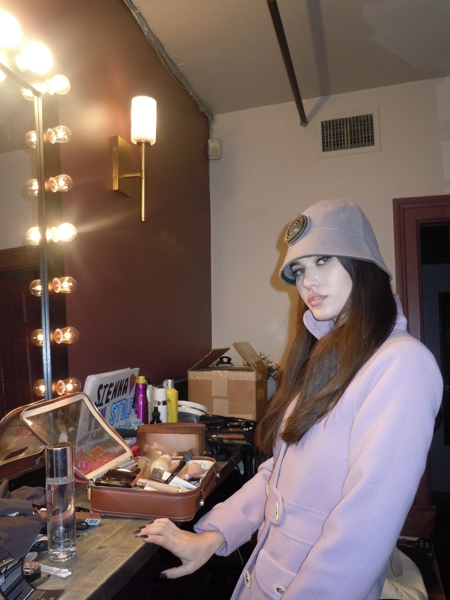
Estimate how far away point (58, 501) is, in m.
0.848
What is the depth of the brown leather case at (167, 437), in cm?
146.3
